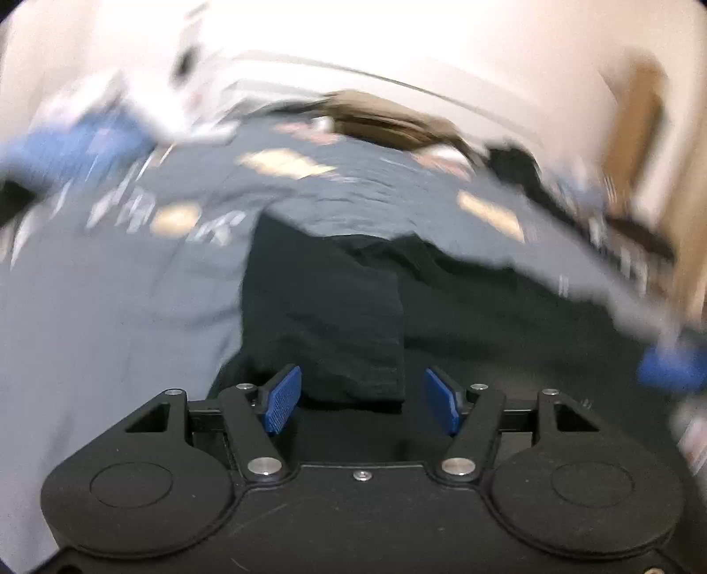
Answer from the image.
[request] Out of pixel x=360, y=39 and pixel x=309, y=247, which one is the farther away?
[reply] pixel x=360, y=39
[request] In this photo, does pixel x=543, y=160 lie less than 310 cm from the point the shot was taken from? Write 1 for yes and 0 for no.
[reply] 1
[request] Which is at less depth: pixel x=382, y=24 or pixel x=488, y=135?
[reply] pixel x=382, y=24
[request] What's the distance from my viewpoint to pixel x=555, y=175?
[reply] ~110 cm
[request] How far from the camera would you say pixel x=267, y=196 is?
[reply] ~46 cm
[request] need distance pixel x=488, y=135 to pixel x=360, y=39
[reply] ~84 cm
